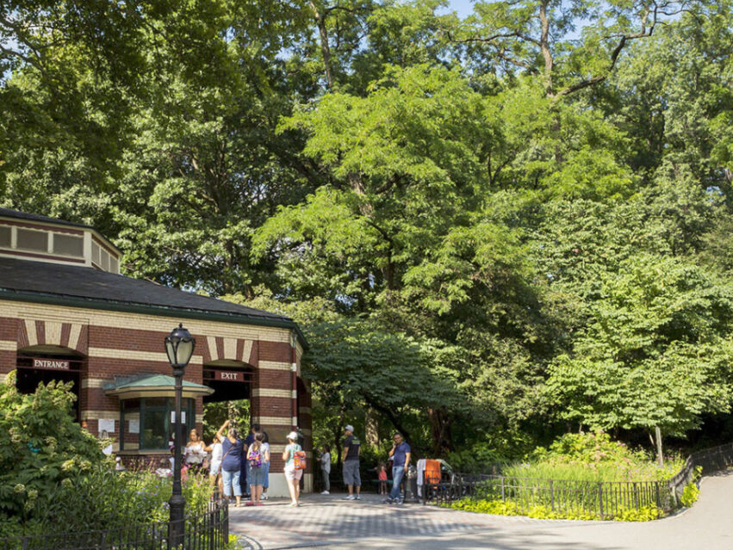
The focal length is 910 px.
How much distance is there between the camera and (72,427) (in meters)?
13.7

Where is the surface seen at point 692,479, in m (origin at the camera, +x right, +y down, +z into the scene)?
(9.65, 6.12, 28.57)

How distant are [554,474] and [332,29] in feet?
86.3

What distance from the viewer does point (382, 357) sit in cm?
2982

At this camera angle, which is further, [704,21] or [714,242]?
[704,21]

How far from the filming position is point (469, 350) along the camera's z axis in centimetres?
3266

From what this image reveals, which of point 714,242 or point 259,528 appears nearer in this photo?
point 259,528

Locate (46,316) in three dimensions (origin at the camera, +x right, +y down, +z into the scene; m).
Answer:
(-7.87, 1.02, 21.68)

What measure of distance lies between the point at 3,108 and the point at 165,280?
66.0 feet

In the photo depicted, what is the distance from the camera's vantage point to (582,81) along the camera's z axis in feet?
157

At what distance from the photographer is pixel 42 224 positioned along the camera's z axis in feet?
85.3

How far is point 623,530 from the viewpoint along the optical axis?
1854 centimetres

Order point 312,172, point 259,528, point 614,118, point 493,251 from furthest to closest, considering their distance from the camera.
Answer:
1. point 614,118
2. point 312,172
3. point 493,251
4. point 259,528

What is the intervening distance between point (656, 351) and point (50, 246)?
20.6 meters

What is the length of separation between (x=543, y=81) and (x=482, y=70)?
389cm

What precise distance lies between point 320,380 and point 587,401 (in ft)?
31.5

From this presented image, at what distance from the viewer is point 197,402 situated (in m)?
24.8

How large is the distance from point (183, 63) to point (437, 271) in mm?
13368

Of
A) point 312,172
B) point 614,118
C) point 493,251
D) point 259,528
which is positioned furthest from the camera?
point 614,118

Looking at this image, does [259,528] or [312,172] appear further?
[312,172]

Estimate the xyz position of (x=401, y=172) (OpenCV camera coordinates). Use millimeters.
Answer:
(1257, -3808, 33979)

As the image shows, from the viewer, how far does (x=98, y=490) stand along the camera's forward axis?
12.9m

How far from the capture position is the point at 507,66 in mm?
50161
